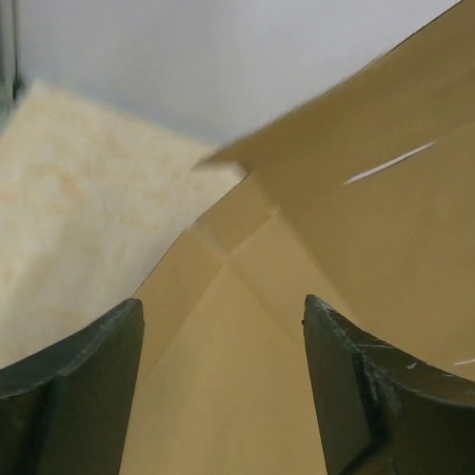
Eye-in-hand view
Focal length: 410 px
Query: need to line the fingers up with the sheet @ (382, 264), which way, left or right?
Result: right
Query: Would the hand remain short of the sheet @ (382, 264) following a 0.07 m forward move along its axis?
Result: yes
